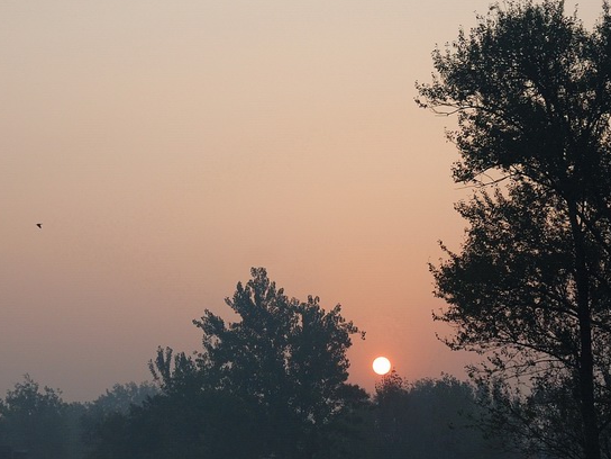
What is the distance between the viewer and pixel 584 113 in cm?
3529

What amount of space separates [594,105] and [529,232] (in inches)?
192

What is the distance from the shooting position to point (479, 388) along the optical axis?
37762 millimetres

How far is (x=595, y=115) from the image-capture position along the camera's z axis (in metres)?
35.2

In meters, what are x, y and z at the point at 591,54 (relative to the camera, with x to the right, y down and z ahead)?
(9.90, -6.04, 35.57)

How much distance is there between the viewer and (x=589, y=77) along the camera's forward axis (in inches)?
1391

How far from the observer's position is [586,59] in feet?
117

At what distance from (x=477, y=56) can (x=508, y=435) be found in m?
13.8

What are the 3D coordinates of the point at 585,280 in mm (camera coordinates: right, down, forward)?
(9721, 1777, 35403)

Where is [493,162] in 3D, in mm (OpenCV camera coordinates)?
(6641, -2353, 36129)

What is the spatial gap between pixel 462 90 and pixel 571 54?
393cm

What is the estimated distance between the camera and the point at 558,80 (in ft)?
117

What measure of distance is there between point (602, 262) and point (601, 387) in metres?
4.52

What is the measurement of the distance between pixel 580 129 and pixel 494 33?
15.1 ft

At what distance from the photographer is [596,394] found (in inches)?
1435

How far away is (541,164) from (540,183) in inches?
28.0

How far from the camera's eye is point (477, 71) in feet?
120

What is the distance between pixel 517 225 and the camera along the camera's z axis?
3638cm
